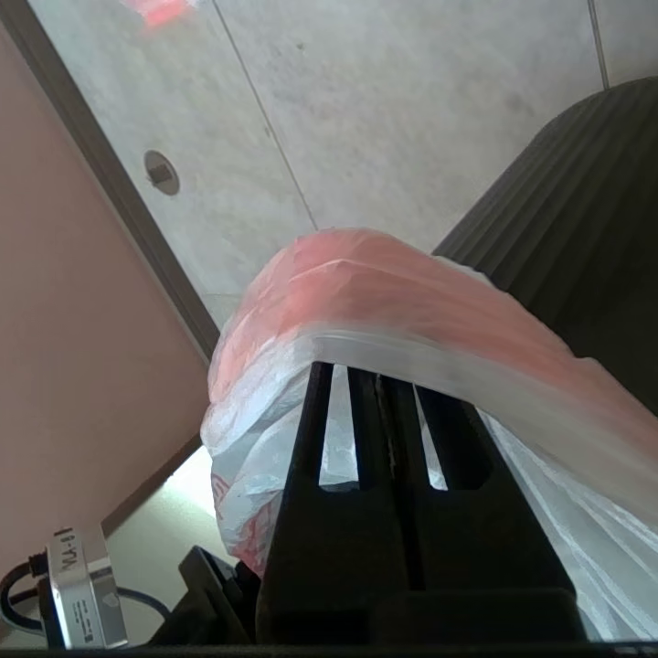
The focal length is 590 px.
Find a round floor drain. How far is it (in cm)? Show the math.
Position in the image: (159, 167)
Endpoints: (149, 150), (172, 195)
Size in pixels = sqrt((172 - 149)^2 + (195 - 150)^2) = 51 px
Real size: about 5.9 cm
Depth = focal length * real size / size in pixels = 590 * 5.9 / 51 = 68.3 cm
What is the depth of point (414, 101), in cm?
44.0
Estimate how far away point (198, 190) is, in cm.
69.5
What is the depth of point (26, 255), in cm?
72.2
